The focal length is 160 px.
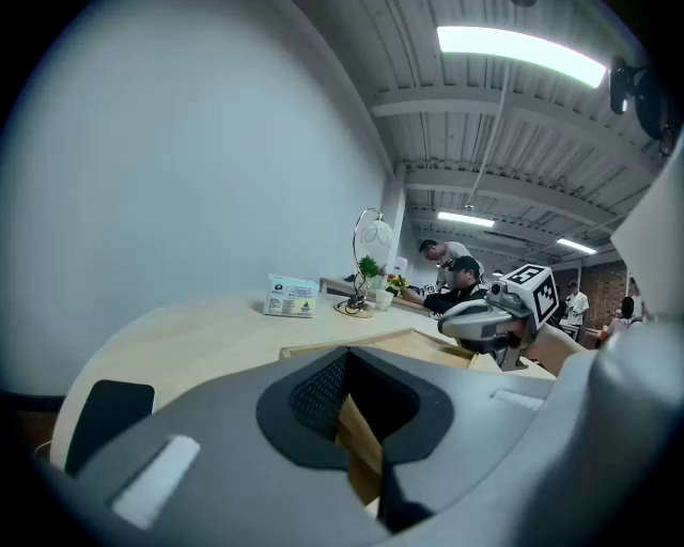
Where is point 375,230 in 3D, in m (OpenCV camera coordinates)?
(0.116, -0.152, 0.578)

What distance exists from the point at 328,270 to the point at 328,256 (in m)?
0.140

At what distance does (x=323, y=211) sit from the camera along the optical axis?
1.337 meters

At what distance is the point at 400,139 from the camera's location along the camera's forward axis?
7.848 ft

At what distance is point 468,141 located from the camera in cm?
184.0

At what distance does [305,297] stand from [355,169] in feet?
5.831

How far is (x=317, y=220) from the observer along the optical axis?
1302mm

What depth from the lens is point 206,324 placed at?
0.247 m

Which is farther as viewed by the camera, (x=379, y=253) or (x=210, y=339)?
(x=379, y=253)

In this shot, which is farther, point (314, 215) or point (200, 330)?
point (314, 215)

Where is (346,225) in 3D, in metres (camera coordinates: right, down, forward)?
(0.030, -0.498, 1.723)

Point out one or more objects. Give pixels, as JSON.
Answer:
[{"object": "black phone", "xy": [107, 411]}, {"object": "box", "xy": [422, 348]}]

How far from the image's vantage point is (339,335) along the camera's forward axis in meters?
0.359

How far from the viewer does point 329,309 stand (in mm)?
557

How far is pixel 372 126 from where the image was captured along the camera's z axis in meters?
1.680

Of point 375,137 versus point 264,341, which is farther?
point 375,137

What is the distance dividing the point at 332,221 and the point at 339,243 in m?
0.244

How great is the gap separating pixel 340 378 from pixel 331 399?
0.045ft
